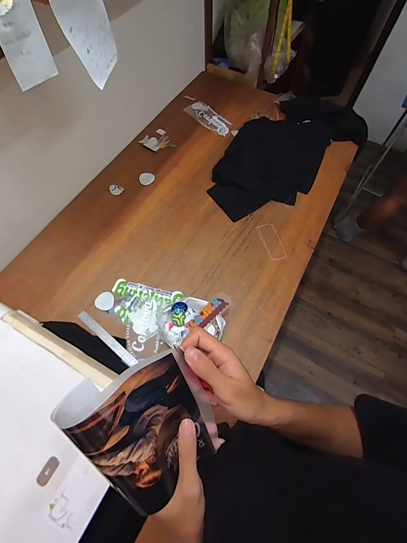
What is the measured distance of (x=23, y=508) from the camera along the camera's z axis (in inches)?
19.73

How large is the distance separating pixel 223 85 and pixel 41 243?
118.7 cm

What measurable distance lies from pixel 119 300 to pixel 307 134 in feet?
3.579

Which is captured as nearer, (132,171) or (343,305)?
(132,171)

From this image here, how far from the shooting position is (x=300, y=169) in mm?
1110

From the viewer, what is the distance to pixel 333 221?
1952 millimetres

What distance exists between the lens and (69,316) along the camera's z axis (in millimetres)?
833

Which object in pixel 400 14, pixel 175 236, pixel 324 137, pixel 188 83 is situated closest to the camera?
pixel 175 236

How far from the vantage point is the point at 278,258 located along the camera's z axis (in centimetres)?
94.3

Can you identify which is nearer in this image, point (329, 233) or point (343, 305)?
point (343, 305)

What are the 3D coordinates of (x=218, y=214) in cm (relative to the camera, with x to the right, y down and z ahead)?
(5.6, -21.8, 102.3)

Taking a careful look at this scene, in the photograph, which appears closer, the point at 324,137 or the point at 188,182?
the point at 188,182

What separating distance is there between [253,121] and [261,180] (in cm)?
35.3

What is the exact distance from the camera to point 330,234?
6.320ft

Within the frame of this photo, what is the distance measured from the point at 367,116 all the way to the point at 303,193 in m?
1.608

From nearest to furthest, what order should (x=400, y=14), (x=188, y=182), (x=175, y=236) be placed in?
(x=175, y=236)
(x=188, y=182)
(x=400, y=14)

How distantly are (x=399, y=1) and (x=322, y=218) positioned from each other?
1779 mm

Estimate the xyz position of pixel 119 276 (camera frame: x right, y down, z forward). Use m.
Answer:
(-0.284, 0.017, 0.900)

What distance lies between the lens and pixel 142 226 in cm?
99.3

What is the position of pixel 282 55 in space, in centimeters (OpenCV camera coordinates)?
(37.3, -101.2, 125.0)

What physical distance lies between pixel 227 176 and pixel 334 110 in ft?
2.084

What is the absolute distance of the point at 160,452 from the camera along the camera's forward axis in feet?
0.912

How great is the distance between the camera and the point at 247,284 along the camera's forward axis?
89.2 cm
